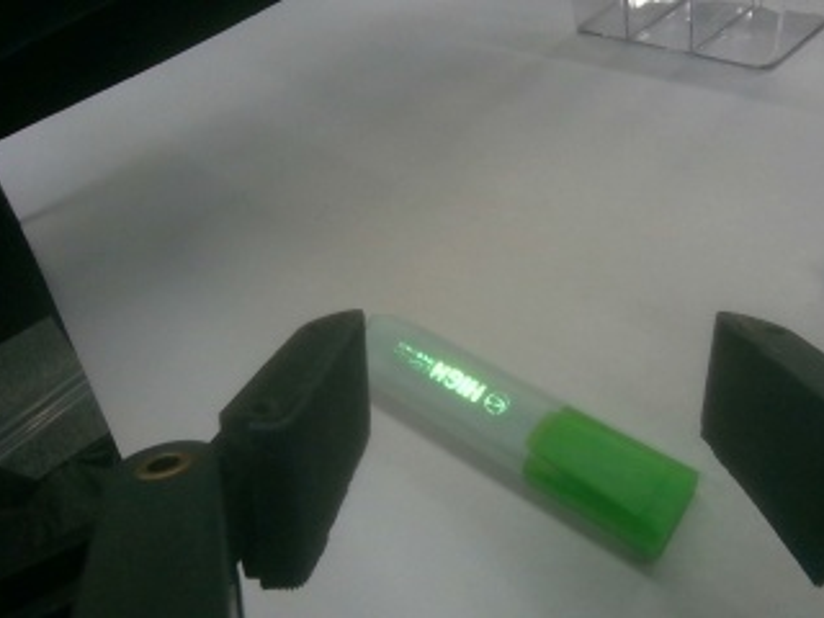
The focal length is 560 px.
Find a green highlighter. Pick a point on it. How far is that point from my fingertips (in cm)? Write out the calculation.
Where the fingertips would meet: pixel (530, 341), depth ≈ 11.2 cm
Green highlighter: pixel (624, 485), depth ≈ 13.8 cm
Forward = object depth − fingertip depth = 13.8 − 11.2 = 2.6 cm
Right of the fingertips ≈ 2.5 cm
Down from the fingertips ≈ 3.7 cm
Distance = √(forward² + right² + down²) = √(2.6² + 2.5² + 3.7²) = 5.2 cm
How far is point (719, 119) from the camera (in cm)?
25.2
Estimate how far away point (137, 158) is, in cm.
36.5
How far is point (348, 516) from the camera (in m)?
0.17
